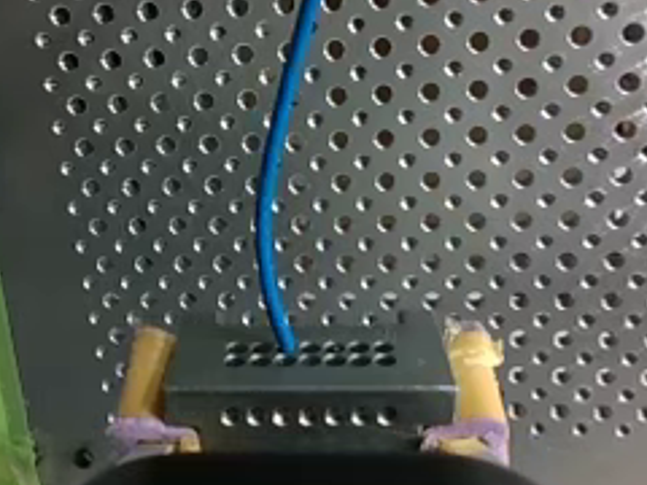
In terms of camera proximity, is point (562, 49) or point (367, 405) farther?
point (562, 49)

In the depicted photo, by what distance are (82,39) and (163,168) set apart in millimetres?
65

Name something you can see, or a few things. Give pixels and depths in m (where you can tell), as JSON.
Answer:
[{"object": "blue cable", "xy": [273, 165]}, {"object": "black connector block", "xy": [308, 394], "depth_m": 0.101}]

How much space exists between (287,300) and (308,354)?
28.1cm

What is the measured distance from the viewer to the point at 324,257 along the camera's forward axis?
37.5 centimetres

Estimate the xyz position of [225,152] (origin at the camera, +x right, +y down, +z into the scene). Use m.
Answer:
(-0.044, -0.040, 0.360)

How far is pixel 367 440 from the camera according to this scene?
103mm

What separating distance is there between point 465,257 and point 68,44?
19.8cm

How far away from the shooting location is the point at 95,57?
350mm

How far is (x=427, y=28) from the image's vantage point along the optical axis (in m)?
0.331

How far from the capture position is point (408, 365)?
4.09 inches

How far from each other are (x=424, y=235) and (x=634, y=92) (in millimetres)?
105

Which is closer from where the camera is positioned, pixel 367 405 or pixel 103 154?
pixel 367 405

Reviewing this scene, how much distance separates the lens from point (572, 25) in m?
0.320

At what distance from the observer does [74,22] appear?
344 millimetres

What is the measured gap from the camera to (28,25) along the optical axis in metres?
0.348

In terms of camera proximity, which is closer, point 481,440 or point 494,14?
point 481,440

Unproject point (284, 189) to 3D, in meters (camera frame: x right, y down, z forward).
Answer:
(-0.018, -0.024, 0.365)
